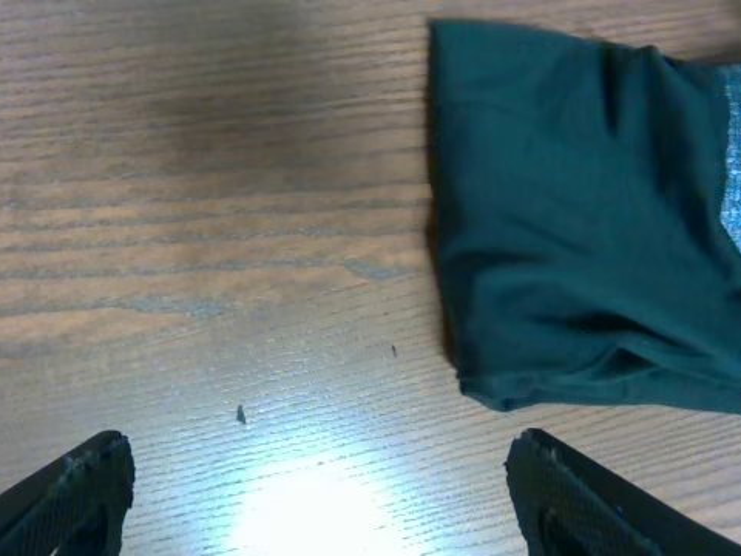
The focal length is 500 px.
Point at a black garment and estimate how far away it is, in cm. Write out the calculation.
Position in the image: (605, 295)
Endpoints: (622, 47), (622, 402)
Apparent size = 402 − 47 = 355 px
Physical size ≈ 19.3 cm
Distance from the camera = focal length × physical size ÷ apparent size = 500 × 19.3 ÷ 355 = 27.2 cm
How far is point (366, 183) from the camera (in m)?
0.25
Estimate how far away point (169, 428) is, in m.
0.24
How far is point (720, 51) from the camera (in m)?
0.28
